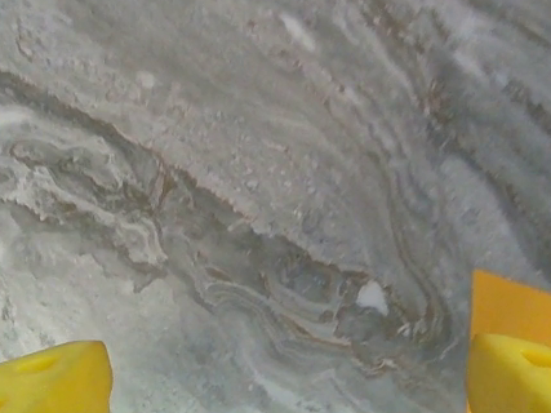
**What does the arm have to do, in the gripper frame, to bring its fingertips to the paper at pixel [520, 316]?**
Right 15.9 centimetres, down 16.0 centimetres, forward 19.7 centimetres

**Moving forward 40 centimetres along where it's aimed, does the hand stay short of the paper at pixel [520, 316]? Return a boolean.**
False

